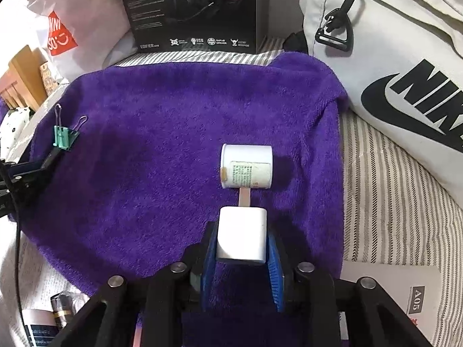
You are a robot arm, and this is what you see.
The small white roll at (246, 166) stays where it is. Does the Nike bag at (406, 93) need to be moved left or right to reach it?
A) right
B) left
B
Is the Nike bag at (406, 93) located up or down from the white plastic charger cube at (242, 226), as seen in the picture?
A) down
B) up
B
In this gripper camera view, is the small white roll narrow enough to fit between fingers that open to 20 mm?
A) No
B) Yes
A
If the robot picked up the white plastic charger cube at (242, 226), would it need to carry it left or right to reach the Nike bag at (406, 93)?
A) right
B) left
A
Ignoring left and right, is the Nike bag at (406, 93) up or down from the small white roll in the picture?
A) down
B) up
B
